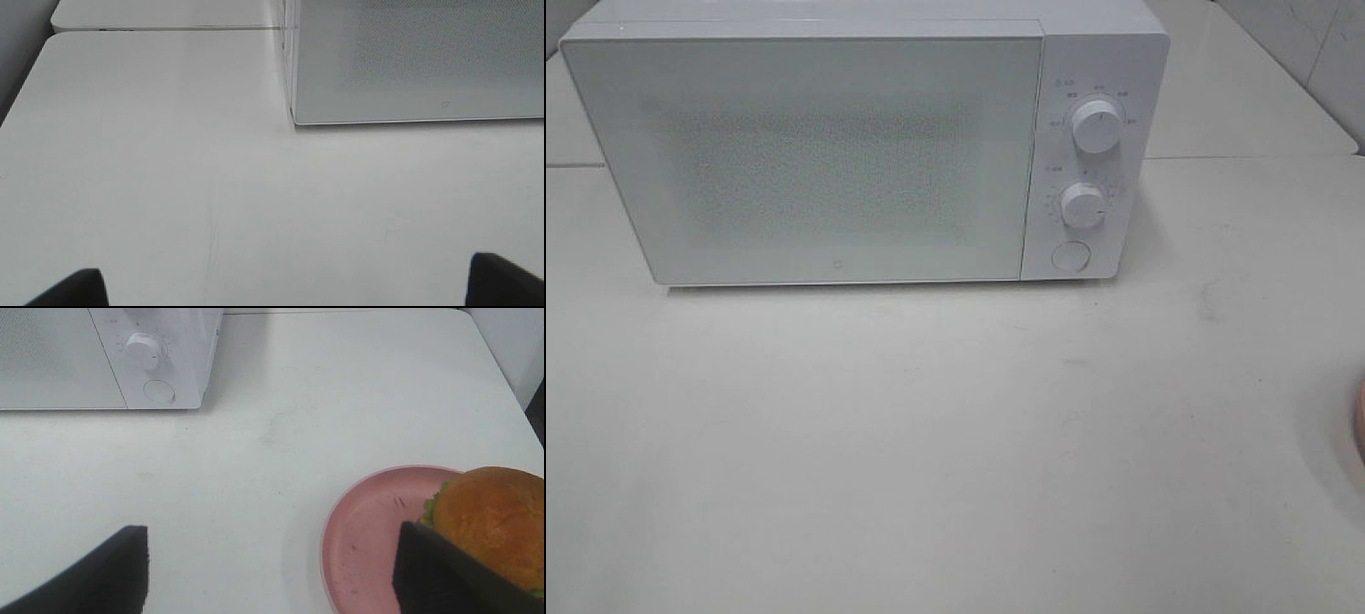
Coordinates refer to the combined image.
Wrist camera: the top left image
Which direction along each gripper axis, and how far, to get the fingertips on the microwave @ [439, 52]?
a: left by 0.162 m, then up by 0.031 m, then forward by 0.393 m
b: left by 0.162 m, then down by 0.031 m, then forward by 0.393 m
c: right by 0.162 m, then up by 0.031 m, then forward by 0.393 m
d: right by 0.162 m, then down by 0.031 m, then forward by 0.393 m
c: right by 0.162 m, then up by 0.031 m, then forward by 0.393 m
